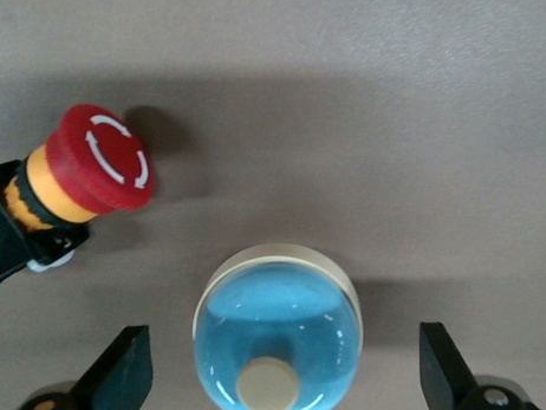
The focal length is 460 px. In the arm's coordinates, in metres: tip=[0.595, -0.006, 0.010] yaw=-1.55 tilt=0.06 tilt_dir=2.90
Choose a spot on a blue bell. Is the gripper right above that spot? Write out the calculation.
Blue bell: pixel (275, 338)
Where the gripper would land: (284, 332)
Gap right in the image ≈ -0.001 m
Gap up in the image ≈ 0.008 m
Image right, in the arm's axes = (cos(yaw), sin(yaw)) = (cos(-1.55), sin(-1.55)) = (0.021, -1.000)
Image up, in the arm's axes = (-sin(yaw), cos(yaw)) = (1.000, 0.021)
Move = gap right × image right + gap up × image up = -0.001 × (0.021, -1.000) + 0.008 × (1.000, 0.021) = (0.008, 0.001) m
New position = tip + move = (0.595, -0.006) + (0.008, 0.001) = (0.603, -0.005) m
Length of the move = √(0.008² + 0.001²) = 0.008 m
Lined up (within 0.02 m)? 0.008 < 0.02, so yes
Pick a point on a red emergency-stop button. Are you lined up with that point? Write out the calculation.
Red emergency-stop button: pixel (52, 189)
Where the gripper would land: (284, 332)
Gap right in the image ≈ -0.068 m
Gap up in the image ≈ 0.056 m
Image right, in the arm's axes = (cos(yaw), sin(yaw)) = (cos(-1.55), sin(-1.55)) = (0.021, -1.000)
Image up, in the arm's axes = (-sin(yaw), cos(yaw)) = (1.000, 0.021)
Move = gap right × image right + gap up × image up = -0.068 × (0.021, -1.000) + 0.056 × (1.000, 0.021) = (0.055, 0.069) m
New position = tip + move = (0.595, -0.006) + (0.055, 0.069) = (0.650, 0.063) m
Length of the move = √(0.055² + 0.069²) = 0.088 m
Lined up (within 0.02 m)? 0.088 ≥ 0.02, so no
